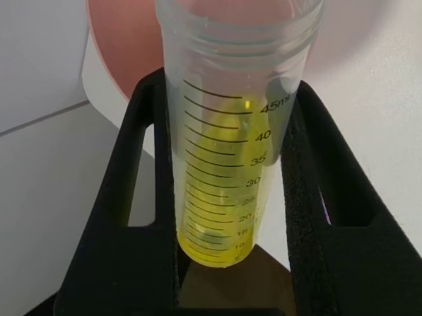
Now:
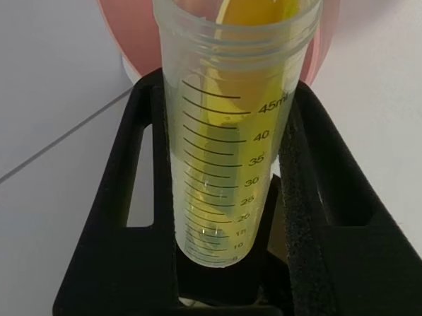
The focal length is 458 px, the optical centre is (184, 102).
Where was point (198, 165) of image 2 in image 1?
moved
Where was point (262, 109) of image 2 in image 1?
moved
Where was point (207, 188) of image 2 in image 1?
moved
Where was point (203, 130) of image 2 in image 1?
moved
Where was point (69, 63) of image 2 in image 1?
[34, 59]
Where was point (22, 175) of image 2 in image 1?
out of view
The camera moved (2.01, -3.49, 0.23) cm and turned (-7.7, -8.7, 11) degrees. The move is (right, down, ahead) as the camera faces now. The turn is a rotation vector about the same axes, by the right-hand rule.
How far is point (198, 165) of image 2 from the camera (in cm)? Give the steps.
In image 1: it moved, so can't triangulate
Depth by eye ≈ 11.8 cm
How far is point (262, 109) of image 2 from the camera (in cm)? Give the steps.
In image 1: it moved, so can't triangulate
Depth by eye ≈ 10.3 cm
